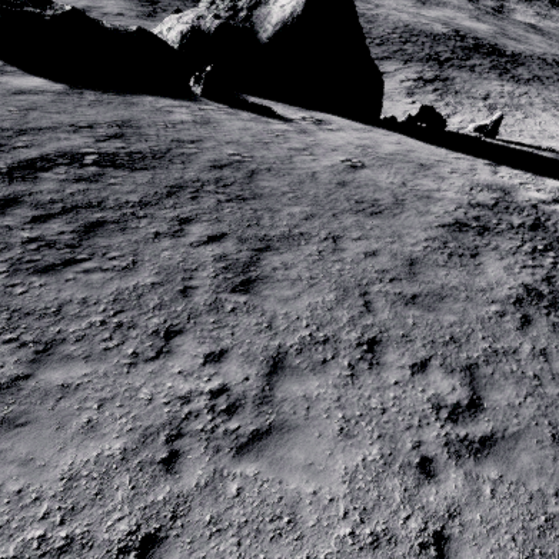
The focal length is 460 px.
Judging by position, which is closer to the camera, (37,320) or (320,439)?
(320,439)

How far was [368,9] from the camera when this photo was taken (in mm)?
81386

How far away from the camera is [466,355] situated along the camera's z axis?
32.1ft

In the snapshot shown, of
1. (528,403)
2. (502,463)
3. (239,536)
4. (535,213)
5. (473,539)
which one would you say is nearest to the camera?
(239,536)

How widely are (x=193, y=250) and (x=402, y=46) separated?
66230mm

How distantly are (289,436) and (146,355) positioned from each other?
2.99 metres

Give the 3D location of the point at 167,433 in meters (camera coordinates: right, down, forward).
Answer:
(-1.77, 2.46, 6.93)

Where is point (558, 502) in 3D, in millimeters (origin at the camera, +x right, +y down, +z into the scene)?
(4529, 3651, 7135)

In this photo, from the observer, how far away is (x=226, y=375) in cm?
813

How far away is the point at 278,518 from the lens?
20.0 ft

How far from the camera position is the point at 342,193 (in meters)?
15.2

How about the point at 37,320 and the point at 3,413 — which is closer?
the point at 3,413

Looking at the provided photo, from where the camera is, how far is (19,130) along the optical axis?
14277 millimetres

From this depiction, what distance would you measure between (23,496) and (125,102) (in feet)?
52.3

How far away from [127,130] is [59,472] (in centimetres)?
1261

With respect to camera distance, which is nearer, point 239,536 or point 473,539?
point 239,536

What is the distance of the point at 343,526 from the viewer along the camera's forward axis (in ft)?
20.2

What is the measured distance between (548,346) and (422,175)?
964cm

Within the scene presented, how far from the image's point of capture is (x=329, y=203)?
47.5 ft

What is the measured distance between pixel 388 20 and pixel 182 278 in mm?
78124

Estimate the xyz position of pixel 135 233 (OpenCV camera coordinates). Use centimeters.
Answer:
(-350, -103, 1120)

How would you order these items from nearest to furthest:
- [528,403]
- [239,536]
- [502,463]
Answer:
[239,536], [502,463], [528,403]

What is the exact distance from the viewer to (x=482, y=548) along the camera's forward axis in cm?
626
